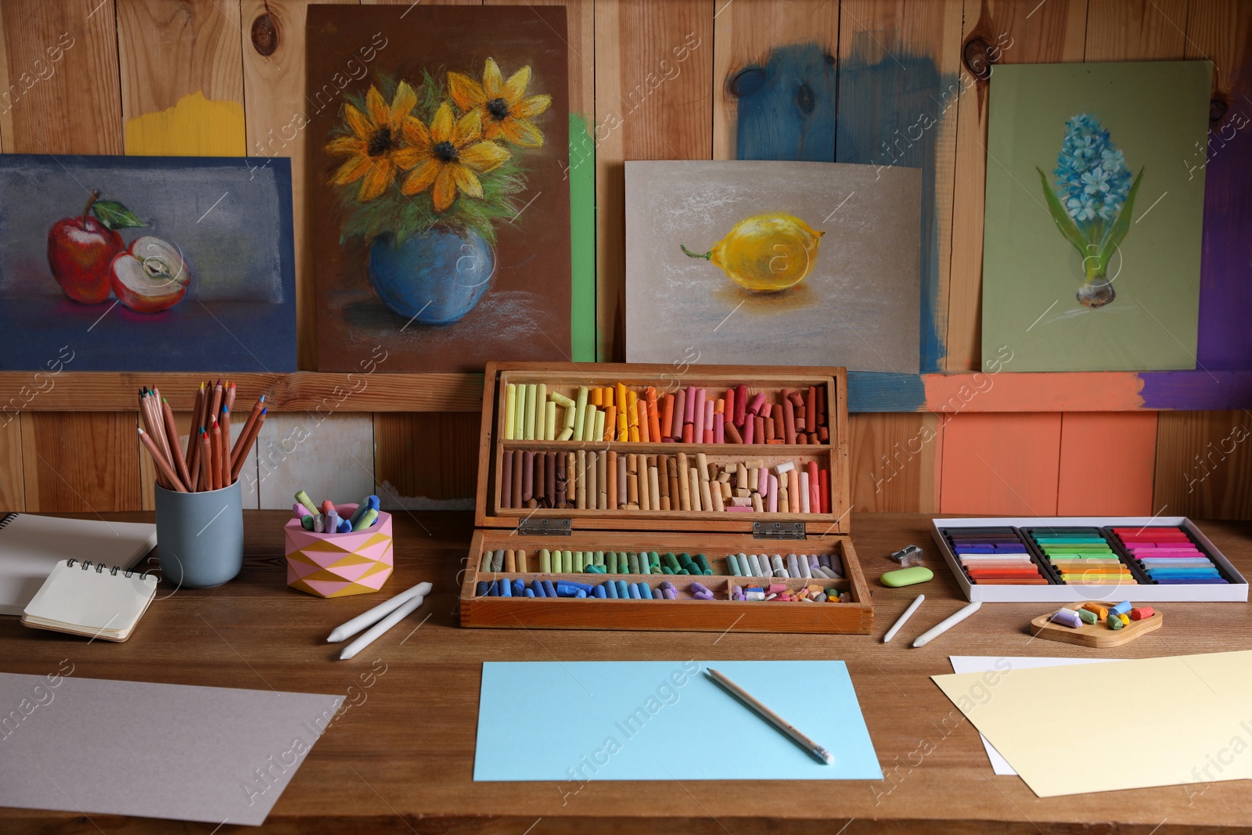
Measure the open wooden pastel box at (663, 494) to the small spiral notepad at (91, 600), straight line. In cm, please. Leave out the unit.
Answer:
48
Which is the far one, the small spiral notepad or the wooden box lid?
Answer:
wooden box lid
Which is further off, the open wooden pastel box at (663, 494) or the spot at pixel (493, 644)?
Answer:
open wooden pastel box at (663, 494)
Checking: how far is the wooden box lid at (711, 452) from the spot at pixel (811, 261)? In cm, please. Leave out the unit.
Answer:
20
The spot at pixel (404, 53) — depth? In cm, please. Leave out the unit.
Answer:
121
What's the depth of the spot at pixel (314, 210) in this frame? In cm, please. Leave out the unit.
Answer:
123
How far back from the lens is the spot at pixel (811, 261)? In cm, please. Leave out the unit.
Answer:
124
